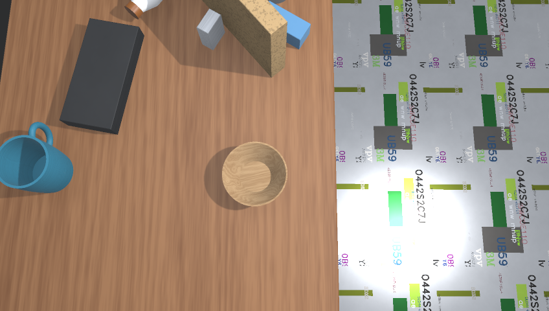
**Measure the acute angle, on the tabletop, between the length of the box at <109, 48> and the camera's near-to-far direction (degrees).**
11

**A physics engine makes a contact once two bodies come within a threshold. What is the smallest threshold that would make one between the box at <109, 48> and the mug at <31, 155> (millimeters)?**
20

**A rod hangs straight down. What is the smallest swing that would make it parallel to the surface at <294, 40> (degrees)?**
1

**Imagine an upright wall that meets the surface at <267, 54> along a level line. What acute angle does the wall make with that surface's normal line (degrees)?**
90

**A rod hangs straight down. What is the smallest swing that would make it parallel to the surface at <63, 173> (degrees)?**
4

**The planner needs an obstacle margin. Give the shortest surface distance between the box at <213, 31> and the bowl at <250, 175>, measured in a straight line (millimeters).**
184

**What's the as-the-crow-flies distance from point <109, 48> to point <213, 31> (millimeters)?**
176

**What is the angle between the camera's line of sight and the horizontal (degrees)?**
78

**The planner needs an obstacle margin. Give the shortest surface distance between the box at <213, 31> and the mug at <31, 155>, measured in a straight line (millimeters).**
283

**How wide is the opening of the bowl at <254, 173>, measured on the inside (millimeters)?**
98

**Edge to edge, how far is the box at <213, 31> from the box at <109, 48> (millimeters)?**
104

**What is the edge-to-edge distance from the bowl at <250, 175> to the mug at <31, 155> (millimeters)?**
246

